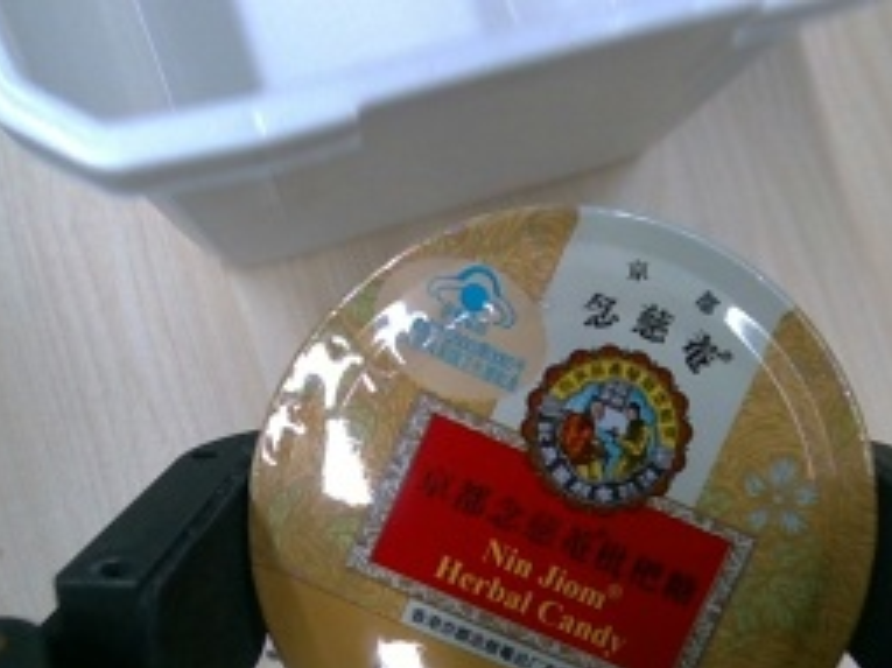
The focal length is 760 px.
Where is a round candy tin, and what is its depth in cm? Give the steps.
Pixel: (561, 477)
Edge pixels: (253, 515), (872, 515)
Span in the image = 872 - 253 = 619 px
Physical span: about 6.6 cm
Distance from the camera = focal length * physical span / span in the image = 760 * 6.6 / 619 = 8.1 cm
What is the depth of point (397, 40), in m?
0.248
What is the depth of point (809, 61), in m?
0.270
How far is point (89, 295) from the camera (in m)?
0.234
